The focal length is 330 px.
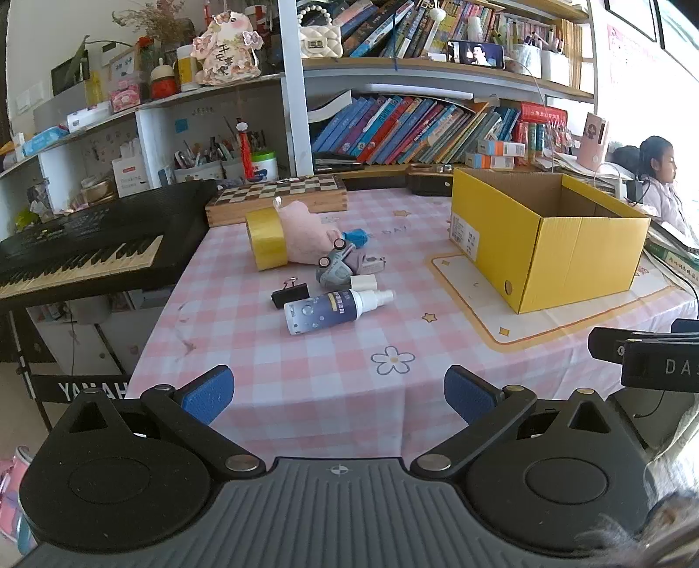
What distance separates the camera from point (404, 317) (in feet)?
1.14

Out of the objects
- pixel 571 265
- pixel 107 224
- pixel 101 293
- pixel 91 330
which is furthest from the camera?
pixel 91 330

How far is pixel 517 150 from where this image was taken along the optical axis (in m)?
0.77

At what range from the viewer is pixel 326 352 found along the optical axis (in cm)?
31.1

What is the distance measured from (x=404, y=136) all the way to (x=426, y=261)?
503 millimetres

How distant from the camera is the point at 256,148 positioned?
33.87 inches

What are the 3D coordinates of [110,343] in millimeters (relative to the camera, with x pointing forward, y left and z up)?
(986, 836, -195)

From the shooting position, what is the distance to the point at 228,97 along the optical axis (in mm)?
843

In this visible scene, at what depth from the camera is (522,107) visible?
768mm

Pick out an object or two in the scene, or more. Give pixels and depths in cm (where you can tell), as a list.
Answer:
- black Yamaha keyboard (88,249): 56.3 cm
- spray bottle (325,308): 33.3 cm
- black binder clip (290,291): 37.6 cm
- wooden chessboard case (279,199)
- pink plush toy (305,238): 42.1 cm
- grey toy car (335,261): 38.1 cm

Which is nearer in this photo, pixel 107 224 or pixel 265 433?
pixel 265 433

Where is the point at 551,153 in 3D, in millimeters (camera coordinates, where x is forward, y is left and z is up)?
(745, -630, 404)

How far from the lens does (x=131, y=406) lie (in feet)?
0.26

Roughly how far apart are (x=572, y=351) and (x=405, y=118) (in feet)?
2.33

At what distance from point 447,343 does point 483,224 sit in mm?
179

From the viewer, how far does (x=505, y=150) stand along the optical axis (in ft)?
2.52

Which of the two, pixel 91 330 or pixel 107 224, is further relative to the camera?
pixel 91 330

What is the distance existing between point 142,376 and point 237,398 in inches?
4.63
